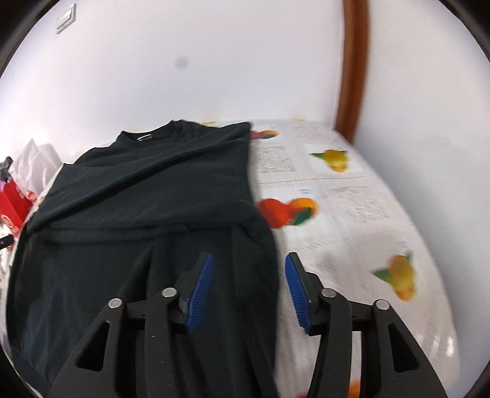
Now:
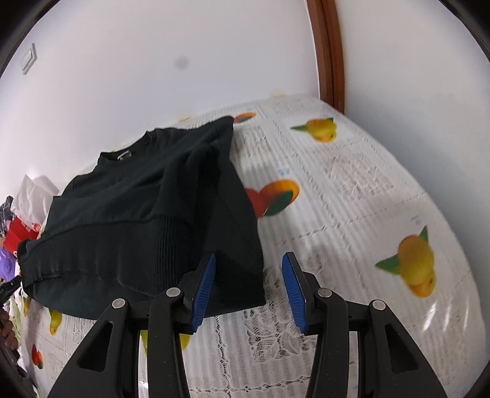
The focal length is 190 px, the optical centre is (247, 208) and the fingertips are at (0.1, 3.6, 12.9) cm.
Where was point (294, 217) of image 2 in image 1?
[308, 229]
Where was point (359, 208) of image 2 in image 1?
[361, 229]
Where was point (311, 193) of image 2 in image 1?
[325, 213]
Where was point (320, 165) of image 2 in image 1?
[334, 191]
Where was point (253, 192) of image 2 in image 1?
[279, 203]
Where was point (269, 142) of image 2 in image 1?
[293, 163]
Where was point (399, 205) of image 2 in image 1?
[392, 231]
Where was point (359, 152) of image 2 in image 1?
[366, 185]
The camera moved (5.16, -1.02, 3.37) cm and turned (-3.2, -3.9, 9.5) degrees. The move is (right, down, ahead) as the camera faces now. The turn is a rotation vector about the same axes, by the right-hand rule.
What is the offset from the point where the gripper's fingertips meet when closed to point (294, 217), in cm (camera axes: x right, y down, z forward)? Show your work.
In image 1: (308, 229)
Lens distortion: too large to triangulate
Depth ≈ 18.8 cm
Right of the camera = (x - centre x) · depth / focal length = (294 - 247) · 18.8 / 190 = 4.7 cm
Down from the camera = (y - centre y) · depth / focal length = (217 - 208) · 18.8 / 190 = 0.9 cm
Offset = (right, down, depth) - fingertips = (4.7, 0.9, 18.8) - (0.1, 3.6, 12.9) = (4.6, -2.7, 5.9) cm
Between the fingers? no
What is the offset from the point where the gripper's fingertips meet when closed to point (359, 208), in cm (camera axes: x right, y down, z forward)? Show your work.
In image 1: (361, 229)
Lens distortion: too large to triangulate
Depth ≈ 17.5 cm
Right of the camera ≈ 11.8 cm
Down from the camera ≈ -0.1 cm
Offset = (right, down, depth) - fingertips = (11.8, -0.1, 17.5) - (0.1, 3.6, 12.9) = (11.7, -3.7, 4.6) cm
Between the fingers? no
